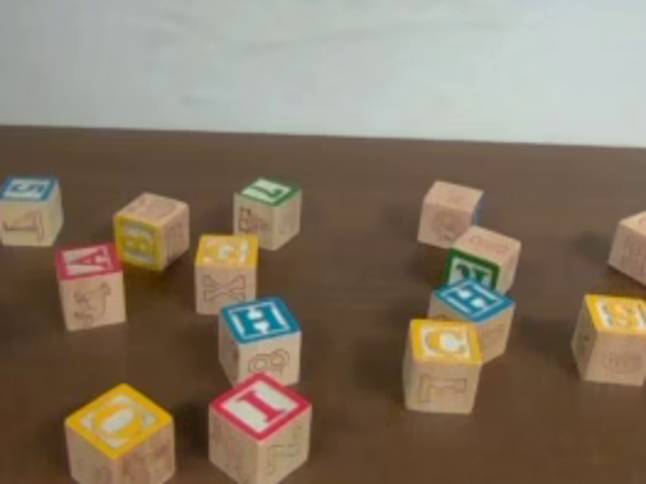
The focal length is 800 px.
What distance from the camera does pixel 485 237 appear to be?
45.1 centimetres

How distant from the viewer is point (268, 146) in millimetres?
617

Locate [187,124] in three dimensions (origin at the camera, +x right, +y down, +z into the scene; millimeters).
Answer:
(-108, -94, 636)

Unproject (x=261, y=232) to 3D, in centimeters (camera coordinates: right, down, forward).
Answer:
(-3.7, -0.6, 47.9)

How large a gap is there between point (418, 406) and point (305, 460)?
0.205 ft

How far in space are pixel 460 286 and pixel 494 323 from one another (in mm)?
27

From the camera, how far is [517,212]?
0.541m

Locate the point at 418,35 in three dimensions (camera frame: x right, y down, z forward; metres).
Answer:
(0.072, -0.156, 0.605)

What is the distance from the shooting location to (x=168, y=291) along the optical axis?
1.431 feet

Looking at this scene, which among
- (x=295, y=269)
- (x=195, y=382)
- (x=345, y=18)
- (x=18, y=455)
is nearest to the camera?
(x=18, y=455)

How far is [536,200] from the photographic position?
56.2 centimetres

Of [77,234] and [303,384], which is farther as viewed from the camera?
[77,234]

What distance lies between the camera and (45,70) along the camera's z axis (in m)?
0.610

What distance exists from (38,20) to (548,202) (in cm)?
39.6

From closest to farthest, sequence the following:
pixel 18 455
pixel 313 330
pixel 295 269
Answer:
pixel 18 455
pixel 313 330
pixel 295 269

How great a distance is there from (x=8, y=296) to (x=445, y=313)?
0.231m

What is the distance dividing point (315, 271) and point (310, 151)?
17.0cm

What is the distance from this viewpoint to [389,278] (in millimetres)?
461

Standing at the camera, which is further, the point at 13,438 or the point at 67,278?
the point at 67,278

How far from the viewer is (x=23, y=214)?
1.515ft

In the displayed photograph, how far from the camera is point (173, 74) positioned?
0.615 meters

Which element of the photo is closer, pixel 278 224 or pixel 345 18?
pixel 278 224

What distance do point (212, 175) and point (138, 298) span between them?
0.159 metres
